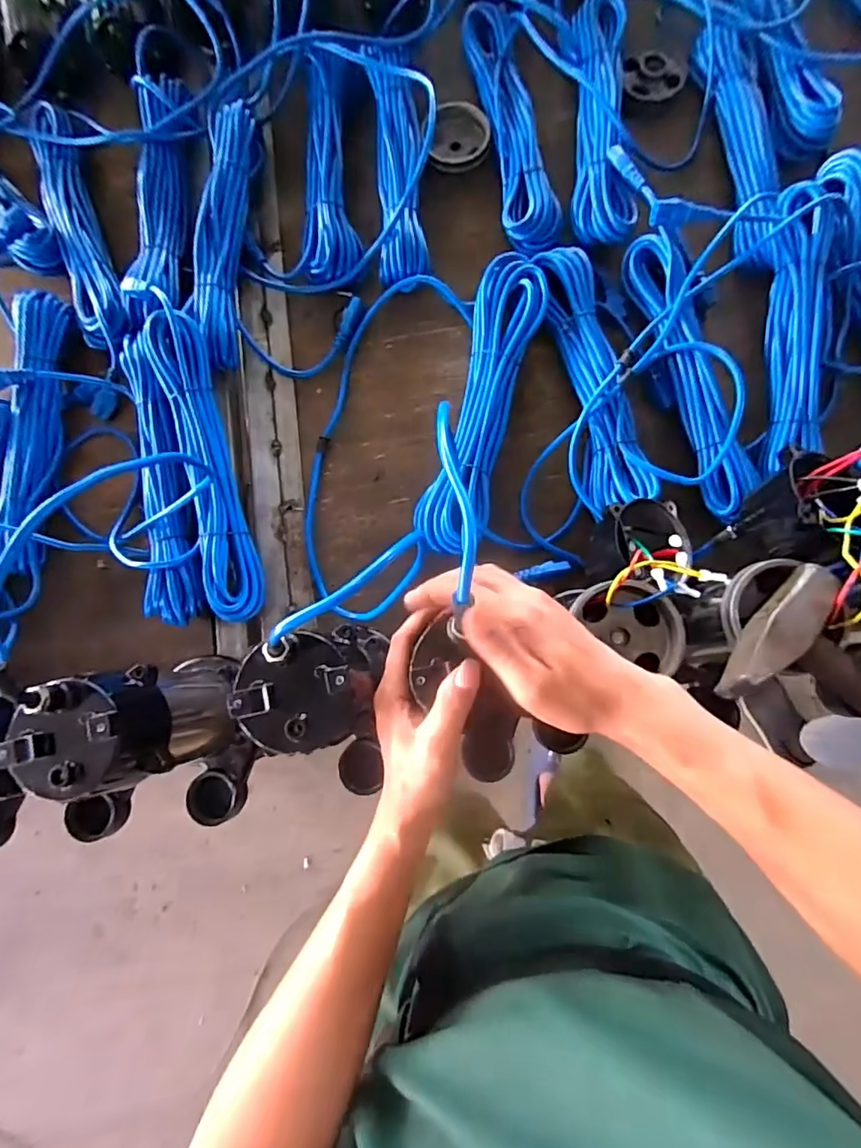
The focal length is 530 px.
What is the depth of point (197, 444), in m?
0.555
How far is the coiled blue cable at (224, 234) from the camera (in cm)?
66.5
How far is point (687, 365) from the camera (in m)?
0.587
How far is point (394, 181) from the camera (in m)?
0.648
